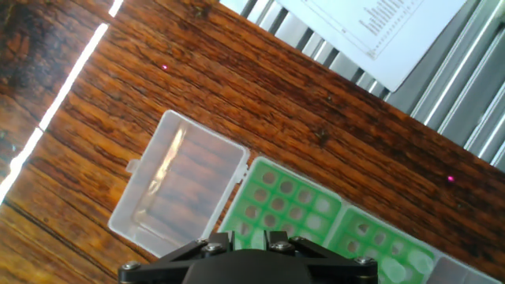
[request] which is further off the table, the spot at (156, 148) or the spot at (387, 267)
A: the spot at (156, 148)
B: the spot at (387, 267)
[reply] B
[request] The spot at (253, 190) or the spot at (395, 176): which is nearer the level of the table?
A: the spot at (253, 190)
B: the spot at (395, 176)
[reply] B
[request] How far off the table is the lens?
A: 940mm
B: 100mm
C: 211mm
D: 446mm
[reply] D
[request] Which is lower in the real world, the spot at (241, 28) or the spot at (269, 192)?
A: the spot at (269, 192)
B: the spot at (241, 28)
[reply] B
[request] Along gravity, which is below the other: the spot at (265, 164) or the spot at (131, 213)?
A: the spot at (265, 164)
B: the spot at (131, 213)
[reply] B
